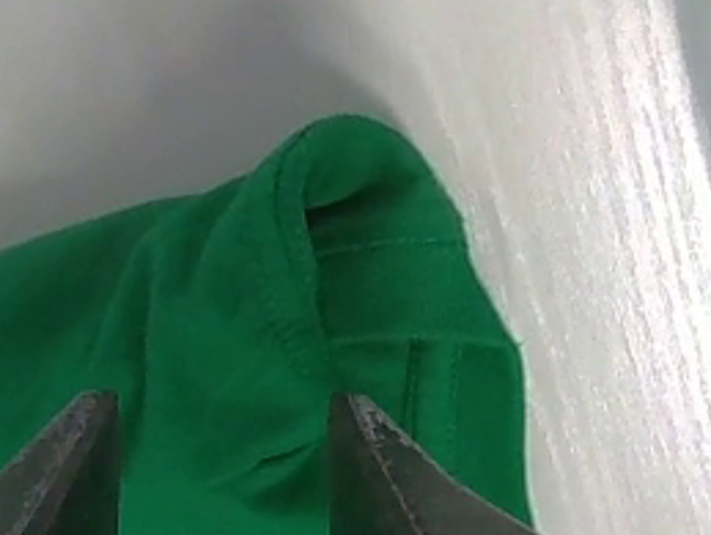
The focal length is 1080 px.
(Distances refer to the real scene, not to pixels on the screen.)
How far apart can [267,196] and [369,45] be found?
4.4cm

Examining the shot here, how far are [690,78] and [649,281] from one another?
0.040 m

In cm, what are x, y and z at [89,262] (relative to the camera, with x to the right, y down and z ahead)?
(-5.3, -0.1, 20.6)

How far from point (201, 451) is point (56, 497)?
0.336 ft

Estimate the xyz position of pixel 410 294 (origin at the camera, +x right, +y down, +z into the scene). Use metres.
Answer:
(0.009, 0.005, 0.203)

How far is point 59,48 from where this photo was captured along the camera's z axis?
21.9 centimetres

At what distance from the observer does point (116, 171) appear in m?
0.224

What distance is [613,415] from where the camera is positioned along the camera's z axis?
0.750ft

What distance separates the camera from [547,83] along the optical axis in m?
0.213

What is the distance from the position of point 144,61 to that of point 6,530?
5.65 inches

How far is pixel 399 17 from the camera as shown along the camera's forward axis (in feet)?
0.693

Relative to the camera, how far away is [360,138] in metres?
0.197

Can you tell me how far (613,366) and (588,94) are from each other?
55mm

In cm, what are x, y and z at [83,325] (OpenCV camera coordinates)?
(-5.4, 1.1, 20.4)

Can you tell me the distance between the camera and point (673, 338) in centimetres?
22.4

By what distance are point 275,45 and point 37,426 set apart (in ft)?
0.297

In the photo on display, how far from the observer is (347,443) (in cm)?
12.3

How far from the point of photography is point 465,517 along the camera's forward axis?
9.8 centimetres
